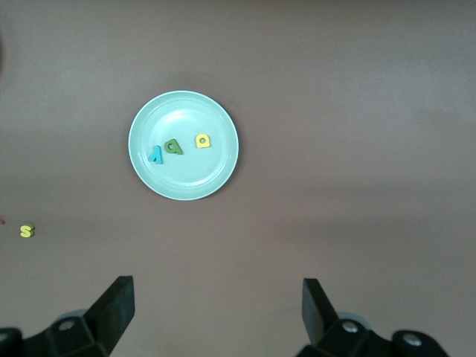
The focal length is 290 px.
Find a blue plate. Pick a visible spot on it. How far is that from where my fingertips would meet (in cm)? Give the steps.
Where the fingertips would meet: pixel (220, 284), depth: about 16.4 cm
Blue plate: pixel (186, 169), depth: about 54.8 cm
Forward = object depth - fingertip depth = 54.8 - 16.4 = 38.4 cm
Right of the fingertips: about -9.1 cm
Down from the fingertips: about -8.0 cm
Distance = sqrt(forward^2 + right^2 + down^2) = sqrt(38.4^2 + (-9.1)^2 + (-8.0)^2) = 40.3 cm
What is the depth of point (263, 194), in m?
0.57
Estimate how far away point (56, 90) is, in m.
0.52
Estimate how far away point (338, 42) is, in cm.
51.7
